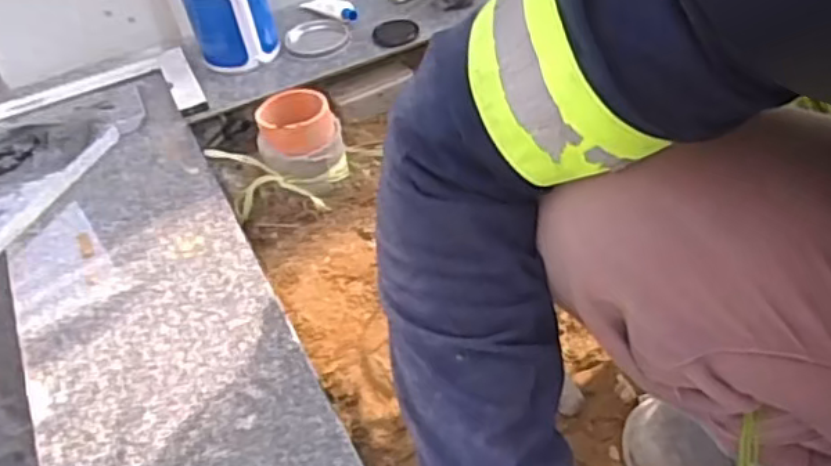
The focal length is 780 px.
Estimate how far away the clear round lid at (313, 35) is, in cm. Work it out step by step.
Endpoints: (283, 44), (350, 32)
Physical size ≈ 9.4 cm
Size in pixels = √((350 − 283)² + (44 − 32)²) = 68 px
Depth = focal length × physical size ÷ size in pixels = 780 × 9.4 ÷ 68 = 107.8 cm
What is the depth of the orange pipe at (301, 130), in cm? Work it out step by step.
Endpoints: (301, 88), (301, 182)
Physical size ≈ 11.3 cm
Size in pixels = 182 − 88 = 94 px
Depth = focal length × physical size ÷ size in pixels = 780 × 11.3 ÷ 94 = 93.8 cm
